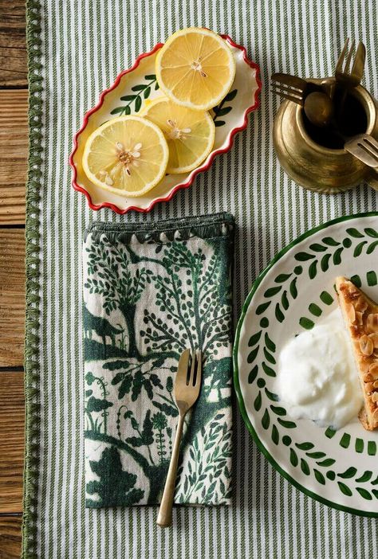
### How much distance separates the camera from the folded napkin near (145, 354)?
The camera is 74.4 cm from the folded napkin near (145, 354).

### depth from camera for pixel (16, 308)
77.3 cm from the camera.

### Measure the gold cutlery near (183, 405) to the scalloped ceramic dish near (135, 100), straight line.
Best guess: 23.6 cm.

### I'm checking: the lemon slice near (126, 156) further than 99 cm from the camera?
No

